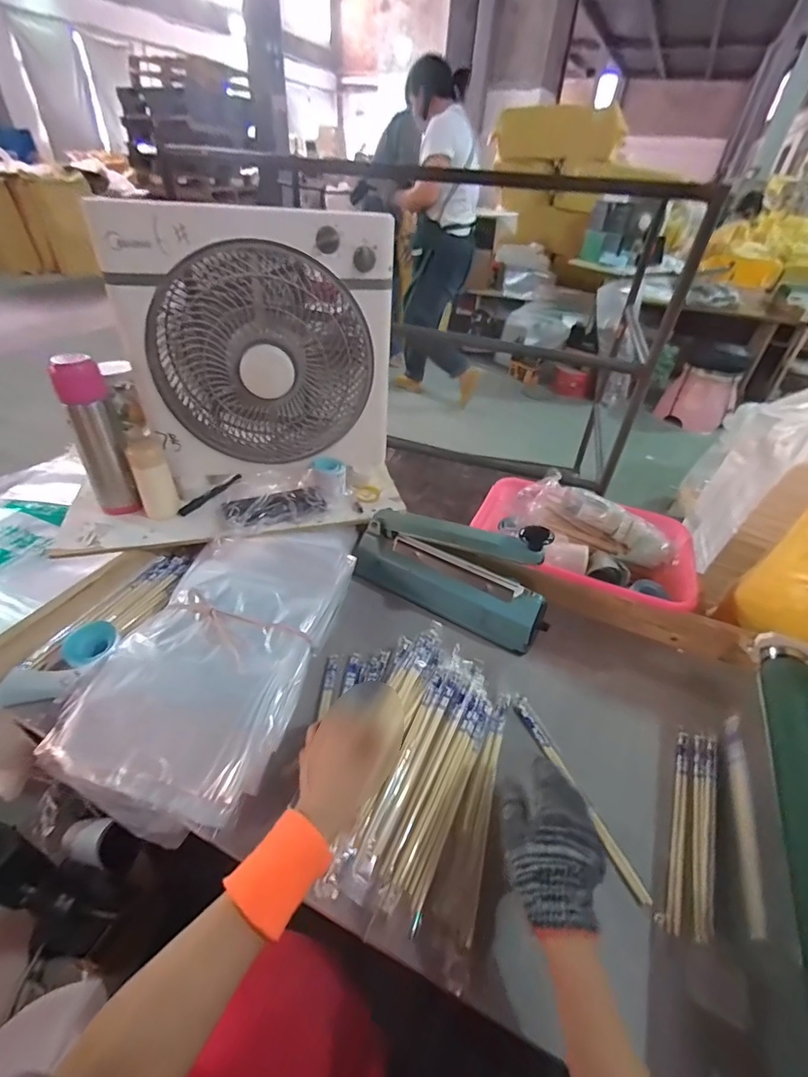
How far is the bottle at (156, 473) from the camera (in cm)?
71.8
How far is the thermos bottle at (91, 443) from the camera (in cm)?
68.8
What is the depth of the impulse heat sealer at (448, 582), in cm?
68.2
